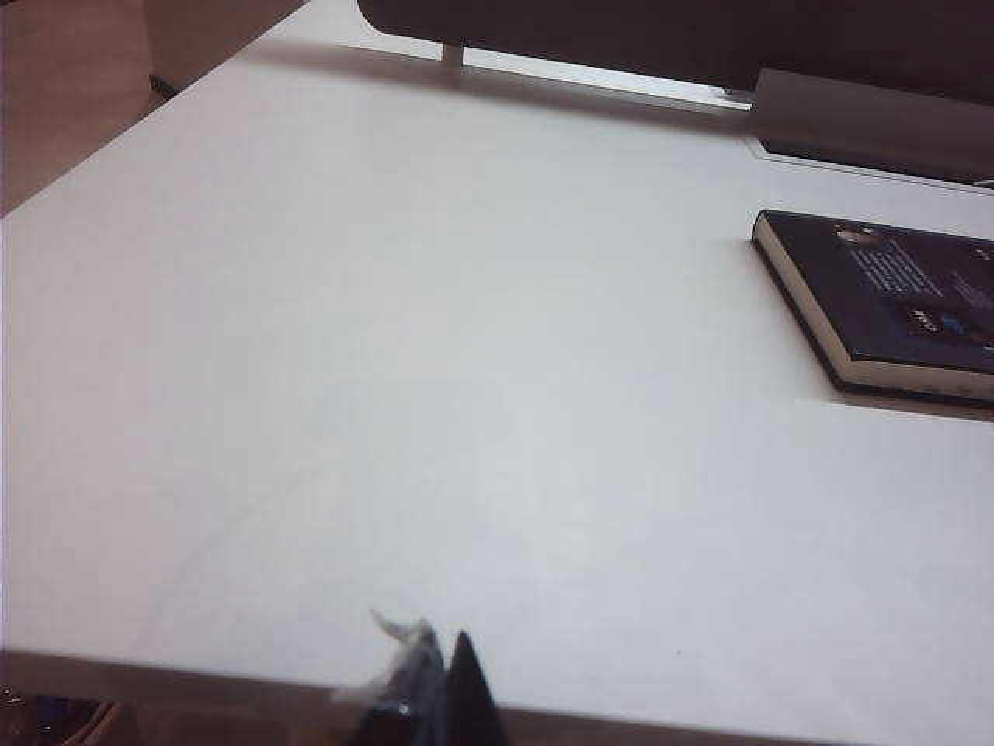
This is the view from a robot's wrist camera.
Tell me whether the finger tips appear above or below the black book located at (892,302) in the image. In the image, the finger tips are below the black book located at (892,302).
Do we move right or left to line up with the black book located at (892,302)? Looks like right.
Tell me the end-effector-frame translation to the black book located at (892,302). Move the gripper 22.6 centimeters right, 8.2 centimeters down and 31.5 centimeters forward.
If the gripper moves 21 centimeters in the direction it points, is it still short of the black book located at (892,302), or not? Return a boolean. True
